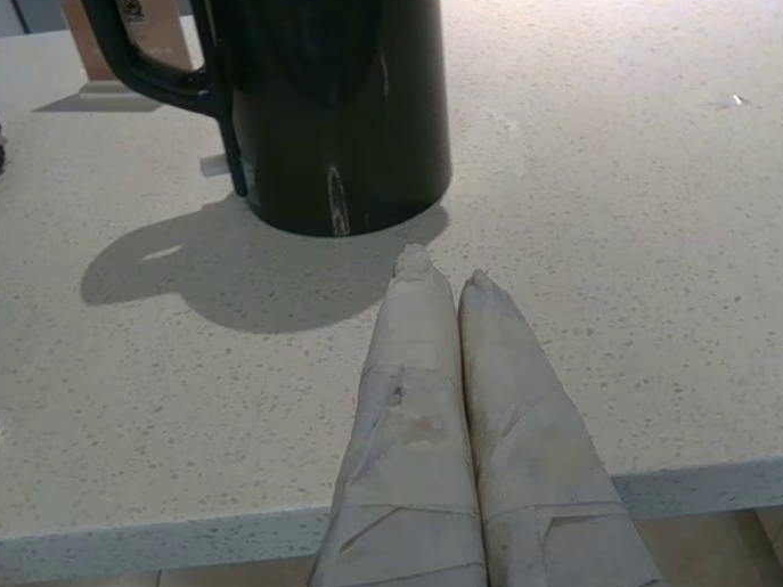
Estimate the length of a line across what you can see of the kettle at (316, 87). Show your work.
Real span ≈ 18.0 cm
Endpoints: (129, 87), (446, 87)
Apparent span = 446 - 129 = 317 px
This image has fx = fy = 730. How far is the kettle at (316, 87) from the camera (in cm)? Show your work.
Depth = focal length * real span / apparent span = 730 * 18.0 / 317 = 41.5 cm
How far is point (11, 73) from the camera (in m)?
0.662
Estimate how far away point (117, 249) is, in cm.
45.7
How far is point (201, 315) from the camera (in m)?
0.406
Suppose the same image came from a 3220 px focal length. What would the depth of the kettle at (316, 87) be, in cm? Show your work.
Depth = focal length * real span / apparent span = 3220 * 18.0 / 317 = 182.8 cm
